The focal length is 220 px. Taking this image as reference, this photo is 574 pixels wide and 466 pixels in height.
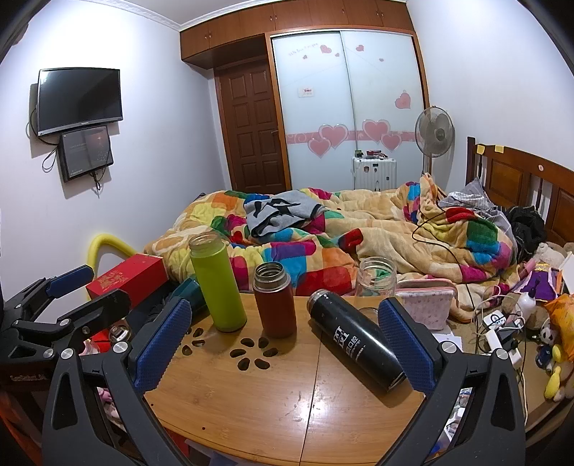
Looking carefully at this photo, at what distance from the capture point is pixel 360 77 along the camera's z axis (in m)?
1.73

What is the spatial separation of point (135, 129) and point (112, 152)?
0.34 metres

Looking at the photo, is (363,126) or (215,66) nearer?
(363,126)

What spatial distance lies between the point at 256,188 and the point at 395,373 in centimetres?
297.5

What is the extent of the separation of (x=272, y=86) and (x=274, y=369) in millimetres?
2275

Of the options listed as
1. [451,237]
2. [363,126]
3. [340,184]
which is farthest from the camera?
[340,184]

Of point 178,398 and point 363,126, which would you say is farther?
point 363,126

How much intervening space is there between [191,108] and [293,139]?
1.28m

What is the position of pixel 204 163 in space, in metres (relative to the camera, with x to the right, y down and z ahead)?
(-1.000, -0.850, 2.496)

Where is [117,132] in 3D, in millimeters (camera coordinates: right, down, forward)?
(-1254, -759, 1173)

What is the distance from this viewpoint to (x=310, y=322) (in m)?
0.39

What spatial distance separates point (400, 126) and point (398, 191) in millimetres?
1319

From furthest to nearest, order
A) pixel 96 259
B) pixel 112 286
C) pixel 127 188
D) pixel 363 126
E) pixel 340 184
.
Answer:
1. pixel 340 184
2. pixel 363 126
3. pixel 127 188
4. pixel 96 259
5. pixel 112 286

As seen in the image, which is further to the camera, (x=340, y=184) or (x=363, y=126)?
(x=340, y=184)

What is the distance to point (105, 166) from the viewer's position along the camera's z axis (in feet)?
3.47

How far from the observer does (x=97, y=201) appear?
3.481ft

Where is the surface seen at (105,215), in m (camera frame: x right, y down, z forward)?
(-1.225, -0.124, 1.131)

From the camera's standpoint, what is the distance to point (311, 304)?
1.212 ft

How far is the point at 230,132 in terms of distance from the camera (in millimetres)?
2748

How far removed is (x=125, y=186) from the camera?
1.32 m

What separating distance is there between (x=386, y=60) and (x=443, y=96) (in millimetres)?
676

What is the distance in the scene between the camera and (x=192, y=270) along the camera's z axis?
69.4 cm

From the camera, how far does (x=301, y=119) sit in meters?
2.04
